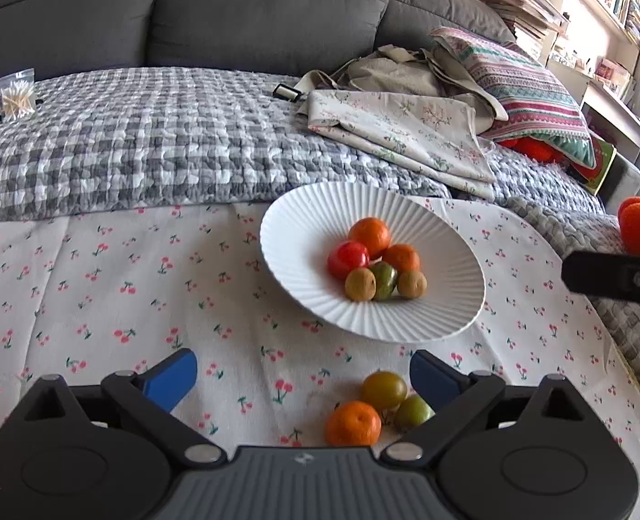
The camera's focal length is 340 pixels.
Depth-wise, of the cherry-print cloth at x=78, y=294 and the striped pillow at x=524, y=87, the nearer is the cherry-print cloth.
From the viewpoint of this photo, the yellow-green tomato at x=384, y=390 is 22cm away.
The grey checked blanket at x=124, y=147 and the green tomato at x=414, y=412 differ in depth, and the closer of them is the green tomato.
From the camera's viewpoint, the closer of the white ribbed bowl at x=299, y=221 and point x=59, y=38 is the white ribbed bowl at x=299, y=221.
Relative to the camera, point x=367, y=33 sits at a depth of 75cm.
Along the camera's viewing axis, point x=288, y=360 is 25cm out.
In camera coordinates, point x=293, y=122 has a depth of 45cm.
Going straight from the cherry-print cloth at x=78, y=294 to the green tomato at x=414, y=412 covers 29cm.
